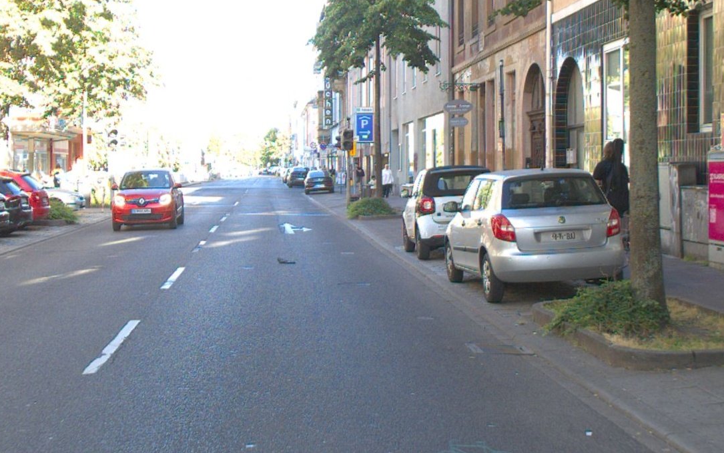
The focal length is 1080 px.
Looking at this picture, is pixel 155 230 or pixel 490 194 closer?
pixel 490 194

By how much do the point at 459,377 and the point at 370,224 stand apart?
20.6 metres

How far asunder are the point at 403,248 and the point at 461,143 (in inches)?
665

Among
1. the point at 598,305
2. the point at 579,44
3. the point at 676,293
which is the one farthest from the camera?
the point at 579,44

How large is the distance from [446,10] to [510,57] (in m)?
9.97

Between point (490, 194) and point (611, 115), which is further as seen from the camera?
point (611, 115)

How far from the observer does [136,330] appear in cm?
1013

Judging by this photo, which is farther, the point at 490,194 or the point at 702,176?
the point at 702,176

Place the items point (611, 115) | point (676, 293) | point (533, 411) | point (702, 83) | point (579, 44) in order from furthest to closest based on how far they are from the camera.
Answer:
point (579, 44)
point (611, 115)
point (702, 83)
point (676, 293)
point (533, 411)

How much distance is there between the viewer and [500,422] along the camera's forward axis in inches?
270

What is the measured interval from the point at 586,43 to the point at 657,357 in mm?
15044

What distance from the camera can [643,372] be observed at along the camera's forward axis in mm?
8358

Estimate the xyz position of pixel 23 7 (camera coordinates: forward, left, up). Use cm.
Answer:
(2804, 903, 554)

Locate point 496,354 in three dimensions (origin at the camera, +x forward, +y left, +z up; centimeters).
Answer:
(953, -116, -106)

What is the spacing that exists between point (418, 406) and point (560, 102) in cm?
1861

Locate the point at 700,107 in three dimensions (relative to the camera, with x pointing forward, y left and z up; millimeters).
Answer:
(17429, -5373, 1815)

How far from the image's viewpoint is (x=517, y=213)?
12522 millimetres

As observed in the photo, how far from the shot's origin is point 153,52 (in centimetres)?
5508

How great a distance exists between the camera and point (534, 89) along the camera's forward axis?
28.1 meters

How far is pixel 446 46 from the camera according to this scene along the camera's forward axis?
38.8 m

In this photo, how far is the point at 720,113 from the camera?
641 inches

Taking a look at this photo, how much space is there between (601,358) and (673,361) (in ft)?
2.22

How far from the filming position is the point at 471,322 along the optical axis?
37.8 feet
